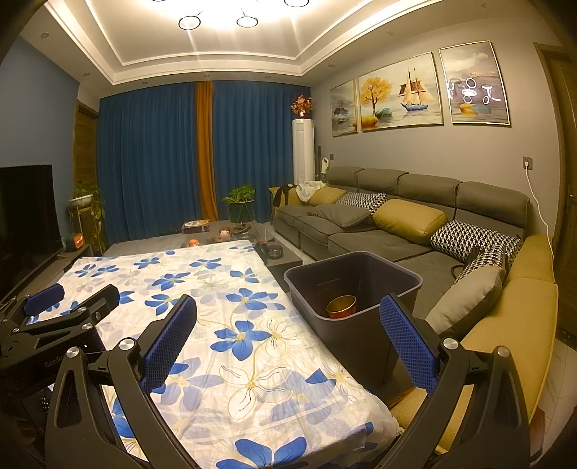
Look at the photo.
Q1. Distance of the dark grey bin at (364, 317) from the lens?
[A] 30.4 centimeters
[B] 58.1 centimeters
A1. A

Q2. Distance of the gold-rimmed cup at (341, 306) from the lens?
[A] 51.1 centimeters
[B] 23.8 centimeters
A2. A

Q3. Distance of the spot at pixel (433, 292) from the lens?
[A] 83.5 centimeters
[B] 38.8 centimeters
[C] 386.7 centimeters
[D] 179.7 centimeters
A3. A

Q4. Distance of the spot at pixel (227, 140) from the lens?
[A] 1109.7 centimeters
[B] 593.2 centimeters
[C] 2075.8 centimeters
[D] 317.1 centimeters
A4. D

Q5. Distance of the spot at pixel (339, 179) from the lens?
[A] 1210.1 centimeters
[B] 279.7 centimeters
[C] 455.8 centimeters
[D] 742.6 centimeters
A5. B

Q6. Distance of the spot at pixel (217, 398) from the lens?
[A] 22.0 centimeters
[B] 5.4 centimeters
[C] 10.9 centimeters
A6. A

